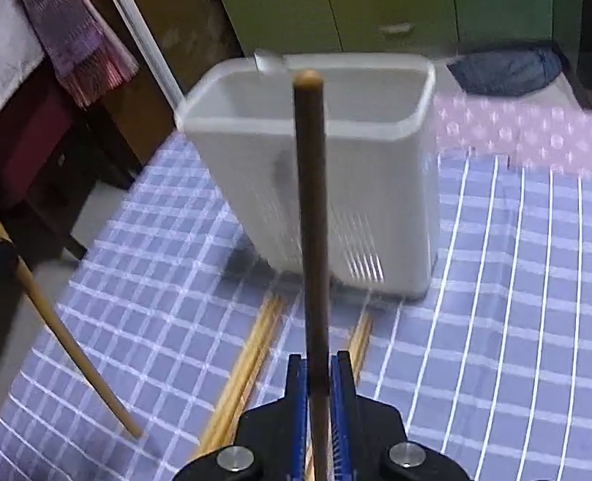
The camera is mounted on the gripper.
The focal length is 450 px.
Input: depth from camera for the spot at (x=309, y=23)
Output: About 165.2 centimetres.
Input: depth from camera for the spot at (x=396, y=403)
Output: About 27.5 centimetres.
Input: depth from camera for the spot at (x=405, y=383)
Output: About 28.1 centimetres.
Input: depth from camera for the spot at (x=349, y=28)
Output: About 165.0 centimetres.
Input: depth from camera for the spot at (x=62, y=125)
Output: About 136.2 centimetres.
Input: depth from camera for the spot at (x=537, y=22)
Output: About 146.9 centimetres.
